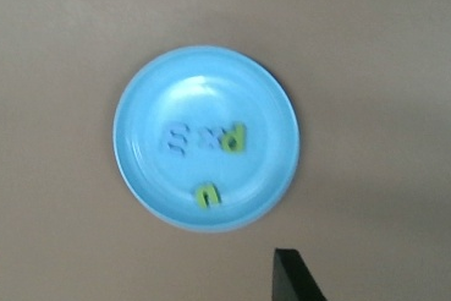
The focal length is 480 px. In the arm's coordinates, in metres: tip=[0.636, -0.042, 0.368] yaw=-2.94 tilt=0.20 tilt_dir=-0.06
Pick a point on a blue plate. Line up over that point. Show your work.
Blue plate: at (205, 136)
Spot straight below the gripper: (218, 139)
Gap right in the picture ≈ -0.015 m
Gap up in the picture ≈ 0.003 m
Picture right, in the arm's axes = (cos(yaw), sin(yaw)) = (cos(-2.94), sin(-2.94)) = (-0.980, -0.200)
Picture up, in the arm's axes = (-sin(yaw), cos(yaw)) = (0.200, -0.980)
Move = gap right × picture right + gap up × picture up = -0.015 × (-0.980, -0.200) + 0.003 × (0.200, -0.980) = (0.015, 0.000) m
Target = tip + move = (0.636, -0.042) + (0.015, 0.000) = (0.651, -0.042) m
Distance to move = √(0.015² + 0.000²) = 0.015 m
Lined up before the move (within 0.02 m)? 0.015 < 0.02, so yes
